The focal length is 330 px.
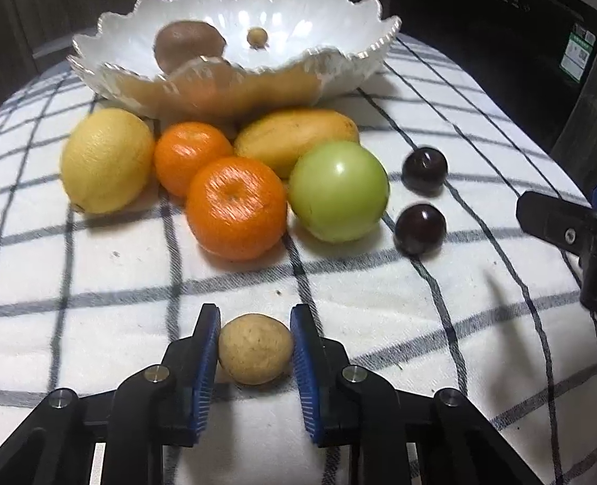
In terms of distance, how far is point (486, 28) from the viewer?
1.437 ft

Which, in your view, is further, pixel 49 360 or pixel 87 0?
pixel 87 0

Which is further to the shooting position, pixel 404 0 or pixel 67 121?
pixel 404 0

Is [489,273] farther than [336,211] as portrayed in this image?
Yes

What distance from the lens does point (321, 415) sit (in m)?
0.069

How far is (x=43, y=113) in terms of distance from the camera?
23.5cm

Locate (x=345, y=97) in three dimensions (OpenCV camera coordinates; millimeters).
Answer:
(43, -124, 258)

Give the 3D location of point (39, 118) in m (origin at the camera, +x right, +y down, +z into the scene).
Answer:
(-0.253, -0.124, 0.229)

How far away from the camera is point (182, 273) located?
150mm

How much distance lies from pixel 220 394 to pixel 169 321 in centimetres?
4.1

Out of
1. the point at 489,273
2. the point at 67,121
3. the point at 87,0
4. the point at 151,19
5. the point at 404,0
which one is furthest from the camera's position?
the point at 404,0

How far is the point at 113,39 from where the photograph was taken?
236 mm

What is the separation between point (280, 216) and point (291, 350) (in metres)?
0.059

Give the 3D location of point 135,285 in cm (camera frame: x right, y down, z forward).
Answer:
(-7.8, 2.2, 14.3)

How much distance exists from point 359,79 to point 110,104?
0.713 ft

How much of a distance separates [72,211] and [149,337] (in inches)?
4.12

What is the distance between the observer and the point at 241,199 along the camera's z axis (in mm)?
133

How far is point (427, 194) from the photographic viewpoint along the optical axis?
0.638 feet

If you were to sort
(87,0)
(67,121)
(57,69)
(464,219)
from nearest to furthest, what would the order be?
(464,219) → (67,121) → (57,69) → (87,0)

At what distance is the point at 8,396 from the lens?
0.312ft

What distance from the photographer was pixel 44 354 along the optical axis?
113 mm

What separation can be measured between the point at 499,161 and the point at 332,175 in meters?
0.178

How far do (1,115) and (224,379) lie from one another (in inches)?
15.57
